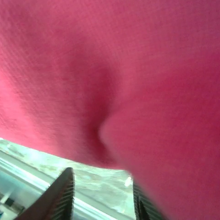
Could you estimate how far the pants at pixel (102, 59) is from the camera, in centimetres? Reply in plain English.
Around 6.2 centimeters.
What's the camera depth reading for the point at (87, 87), in centimetres? Reply in plain English.
It's about 6.7 centimeters away.
how far is it the pants at pixel (102, 59) to the point at (41, 38)
Answer in centimetres. Reply in plain English.
Around 2.2 centimeters.
How far off is the point at (41, 38) from whoever took this picture, in centimetres? Reply in plain English.
The camera is 5.9 centimeters from the point at (41, 38).
I want to know how far the point at (173, 90) is from the point at (56, 209). Answer in centimetres. Reply in plain English.
Straight line: 5.6 centimeters.
Would the point at (56, 209) be farther from the viewpoint than the point at (39, 159)? Reply YES or NO.
NO
